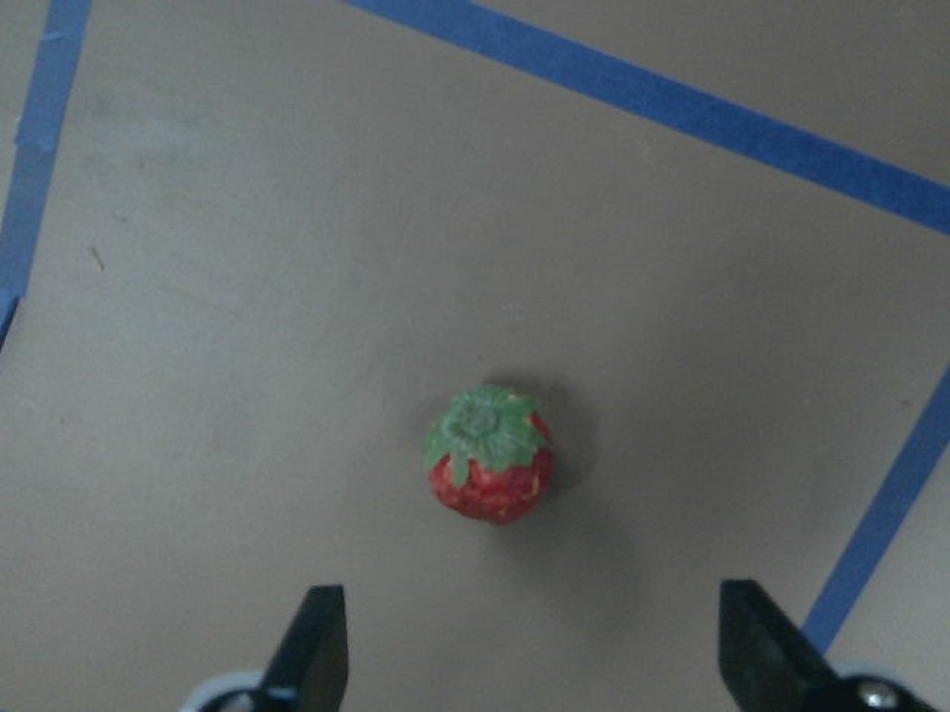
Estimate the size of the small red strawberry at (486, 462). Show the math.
Actual size ≈ 3.0 cm
Edge pixels: (462, 512), (519, 396)
Size in the image = √((519 - 462)² + (512 - 396)²) = 129 px
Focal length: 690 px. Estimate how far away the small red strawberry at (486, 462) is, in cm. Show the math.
Distance from the camera = focal length × actual size / size in the image = 690 × 3.0 / 129 = 16.0 cm
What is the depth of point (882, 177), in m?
0.163
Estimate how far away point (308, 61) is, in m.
0.166
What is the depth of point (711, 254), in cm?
16.9
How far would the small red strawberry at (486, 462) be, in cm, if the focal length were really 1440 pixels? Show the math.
Distance from the camera = focal length × actual size / size in the image = 1440 × 3.0 / 129 = 33.5 cm
